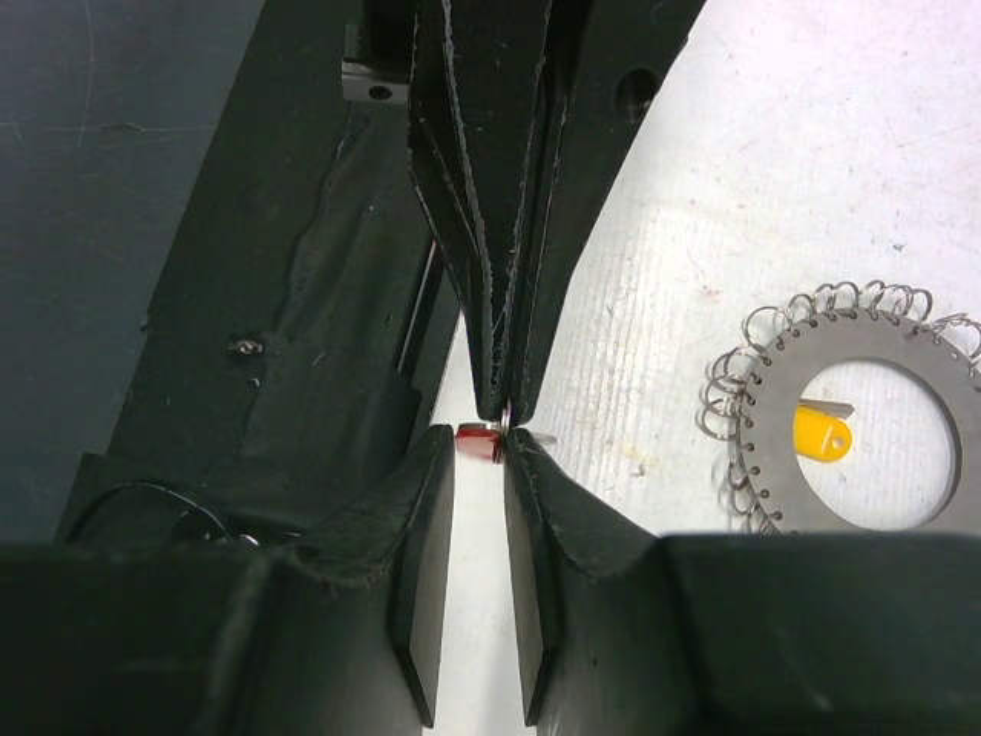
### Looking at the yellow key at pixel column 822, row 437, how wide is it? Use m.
0.021 metres

